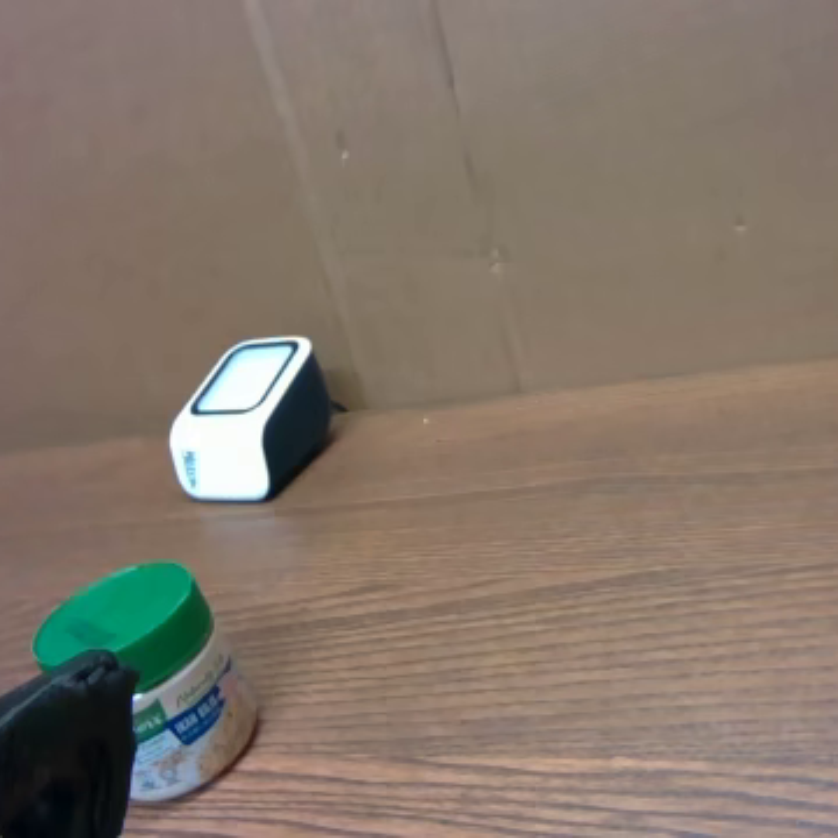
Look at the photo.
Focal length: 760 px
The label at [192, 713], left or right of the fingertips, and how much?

Left 5.7 in.

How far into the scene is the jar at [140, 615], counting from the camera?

12.3 in.

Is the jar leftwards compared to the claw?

Yes.

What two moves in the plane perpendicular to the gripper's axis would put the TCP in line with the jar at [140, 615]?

Left 6.4 in and down 5.3 in.

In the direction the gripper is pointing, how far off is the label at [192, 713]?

6.4 in.

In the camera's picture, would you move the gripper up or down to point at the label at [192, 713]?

Down.

